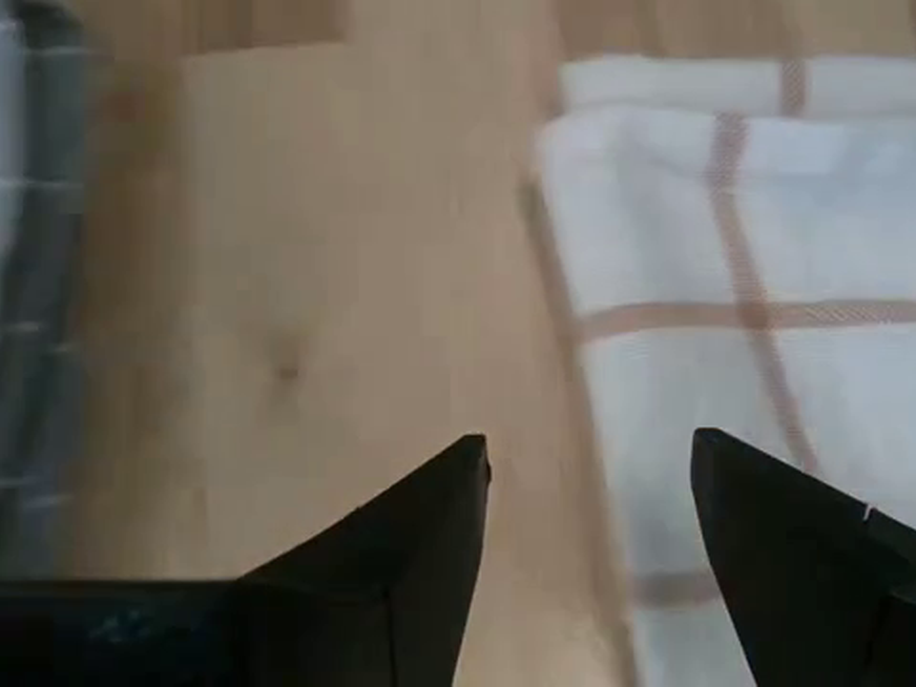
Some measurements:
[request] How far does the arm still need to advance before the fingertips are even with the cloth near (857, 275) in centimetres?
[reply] 6 centimetres
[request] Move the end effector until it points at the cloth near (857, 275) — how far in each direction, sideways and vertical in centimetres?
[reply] right 7 centimetres and up 2 centimetres
